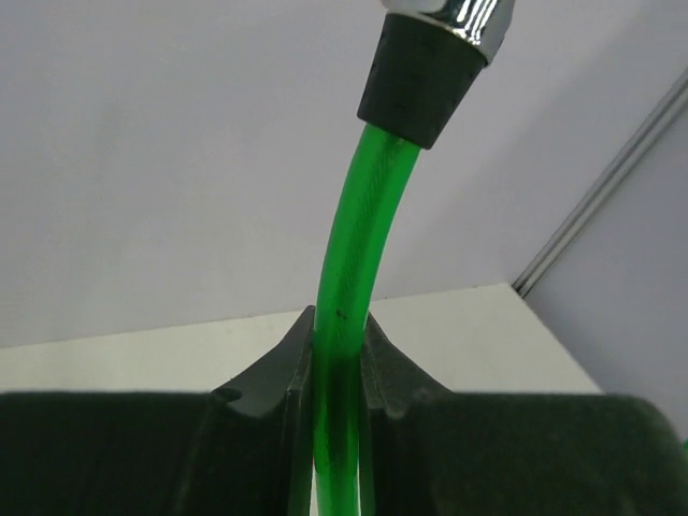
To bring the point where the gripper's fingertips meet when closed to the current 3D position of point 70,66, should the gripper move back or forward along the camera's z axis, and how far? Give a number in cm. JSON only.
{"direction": "forward", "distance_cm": 16.6}

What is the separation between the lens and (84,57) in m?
0.315

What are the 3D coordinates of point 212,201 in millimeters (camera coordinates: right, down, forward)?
(-147, -69, 456)

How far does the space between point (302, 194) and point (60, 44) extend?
26.3 cm

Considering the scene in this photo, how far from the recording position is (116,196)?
0.406 m

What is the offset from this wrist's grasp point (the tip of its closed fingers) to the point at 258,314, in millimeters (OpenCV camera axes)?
(-130, 57, 483)

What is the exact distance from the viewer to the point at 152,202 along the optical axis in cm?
42.7

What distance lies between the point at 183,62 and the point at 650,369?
860 millimetres

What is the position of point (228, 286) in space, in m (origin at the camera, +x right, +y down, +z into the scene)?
(-0.159, 0.030, 0.562)

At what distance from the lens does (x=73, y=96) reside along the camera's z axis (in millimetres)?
331

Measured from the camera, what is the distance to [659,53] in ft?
1.902

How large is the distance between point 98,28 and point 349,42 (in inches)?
8.19

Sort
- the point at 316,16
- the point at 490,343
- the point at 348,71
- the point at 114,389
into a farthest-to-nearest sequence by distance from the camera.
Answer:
the point at 490,343 > the point at 114,389 > the point at 348,71 > the point at 316,16

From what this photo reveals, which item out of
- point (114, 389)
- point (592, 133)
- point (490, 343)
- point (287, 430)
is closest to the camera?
point (287, 430)

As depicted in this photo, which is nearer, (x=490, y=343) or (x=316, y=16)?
(x=316, y=16)

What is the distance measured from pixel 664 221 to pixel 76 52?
0.852 m

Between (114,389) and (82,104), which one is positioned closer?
(82,104)

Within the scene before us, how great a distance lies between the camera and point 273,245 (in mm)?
542

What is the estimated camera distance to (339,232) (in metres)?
0.090

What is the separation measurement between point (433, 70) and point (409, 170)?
1.9 centimetres

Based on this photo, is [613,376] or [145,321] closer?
[145,321]

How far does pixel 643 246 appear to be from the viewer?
0.738 metres

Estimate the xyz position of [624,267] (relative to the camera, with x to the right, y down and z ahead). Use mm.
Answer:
(515, 5, 768)

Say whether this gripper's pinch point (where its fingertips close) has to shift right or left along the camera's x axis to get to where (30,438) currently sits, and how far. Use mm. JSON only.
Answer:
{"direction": "left", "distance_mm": 21}

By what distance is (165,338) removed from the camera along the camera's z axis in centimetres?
55.8

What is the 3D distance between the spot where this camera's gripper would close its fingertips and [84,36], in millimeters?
310

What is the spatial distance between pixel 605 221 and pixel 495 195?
0.293 m
